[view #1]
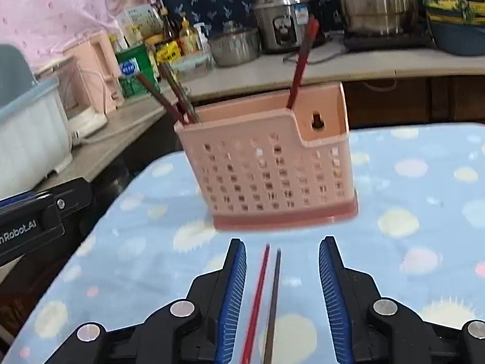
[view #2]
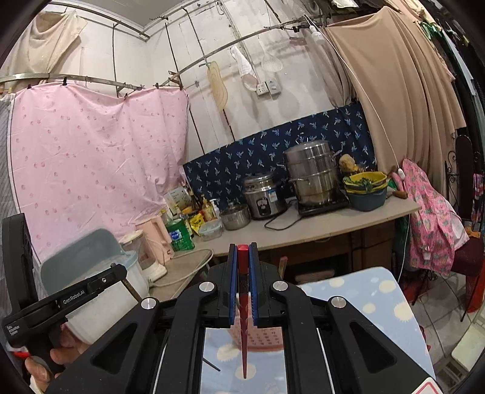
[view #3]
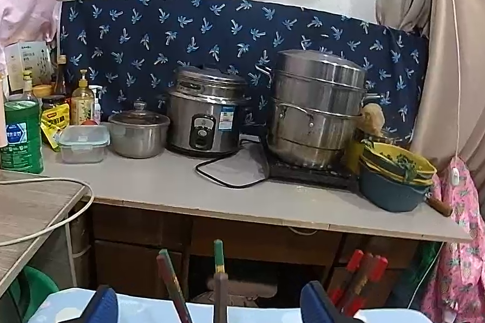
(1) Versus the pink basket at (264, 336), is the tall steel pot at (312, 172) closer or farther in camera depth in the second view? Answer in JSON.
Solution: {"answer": "farther"}
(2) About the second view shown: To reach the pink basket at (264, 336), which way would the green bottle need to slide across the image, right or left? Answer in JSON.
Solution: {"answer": "right"}
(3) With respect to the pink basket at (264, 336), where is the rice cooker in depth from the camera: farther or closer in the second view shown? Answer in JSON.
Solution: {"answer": "farther"}
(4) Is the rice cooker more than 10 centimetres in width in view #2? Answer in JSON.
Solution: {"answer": true}
